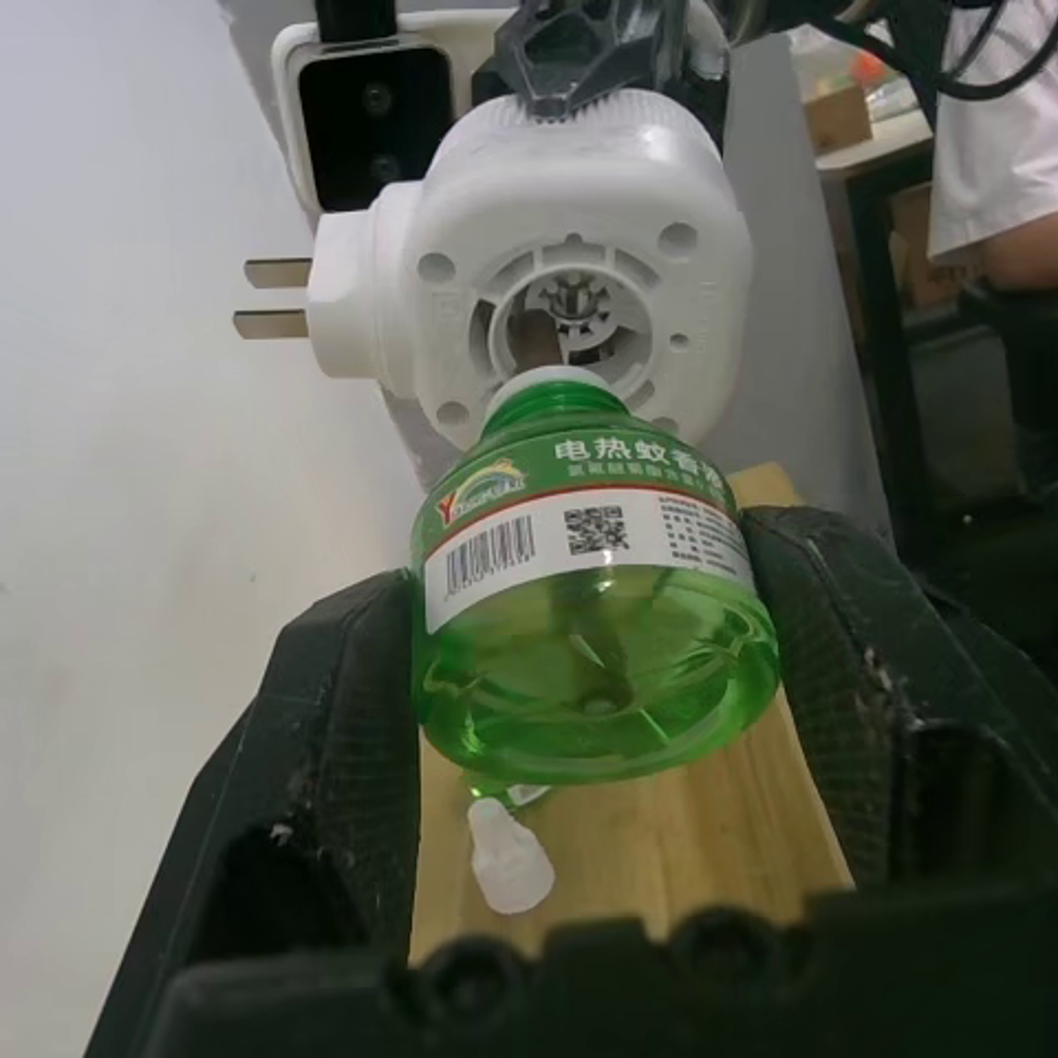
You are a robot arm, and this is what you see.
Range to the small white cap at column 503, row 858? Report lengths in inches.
Approximately 13.0 inches.

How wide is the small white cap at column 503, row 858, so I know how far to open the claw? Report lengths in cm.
Approximately 2.7 centimeters.

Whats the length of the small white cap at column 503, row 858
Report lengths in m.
Approximately 0.046 meters.

